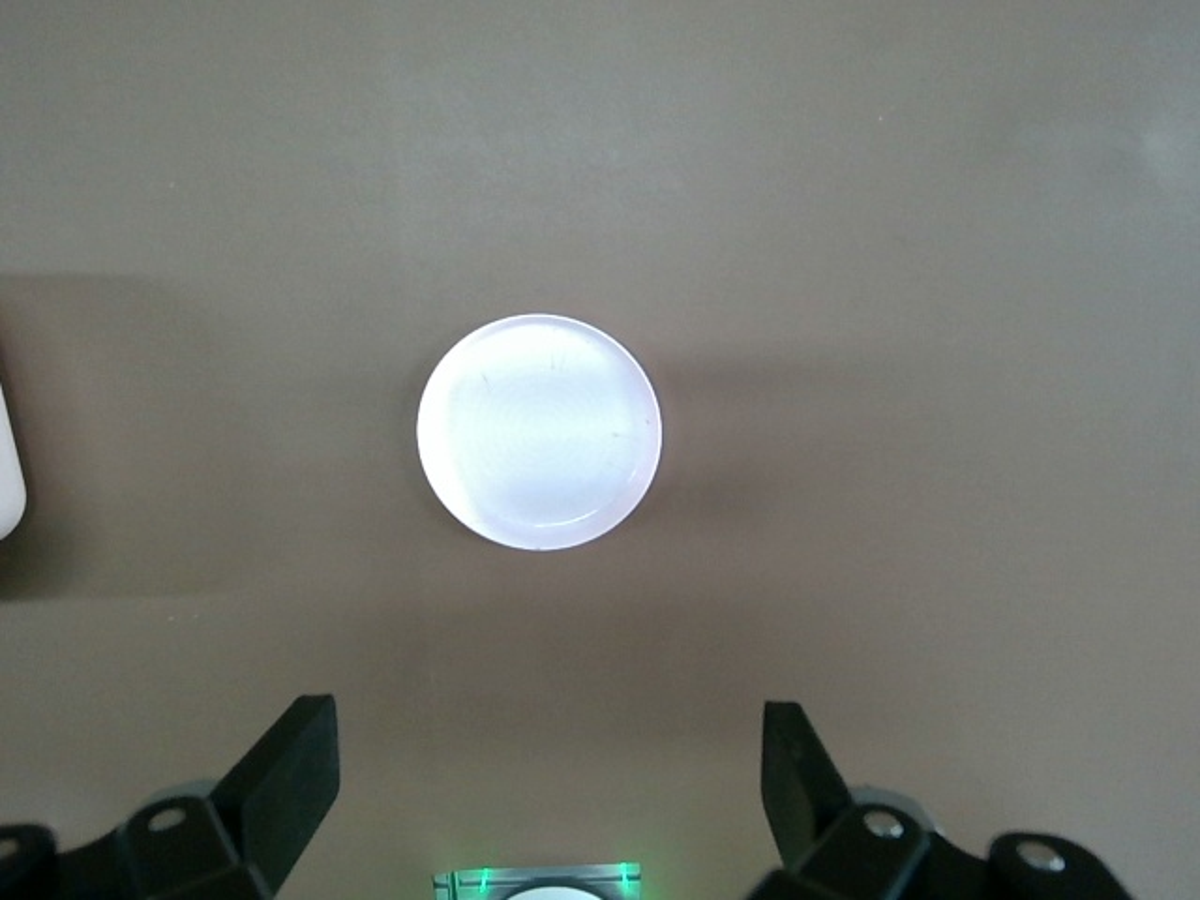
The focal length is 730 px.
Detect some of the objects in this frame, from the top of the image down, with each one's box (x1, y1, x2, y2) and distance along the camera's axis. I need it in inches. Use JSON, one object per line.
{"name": "white plastic object", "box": [416, 313, 662, 549], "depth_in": 22.5}
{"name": "white plastic object", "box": [0, 390, 26, 538], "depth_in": 21.4}

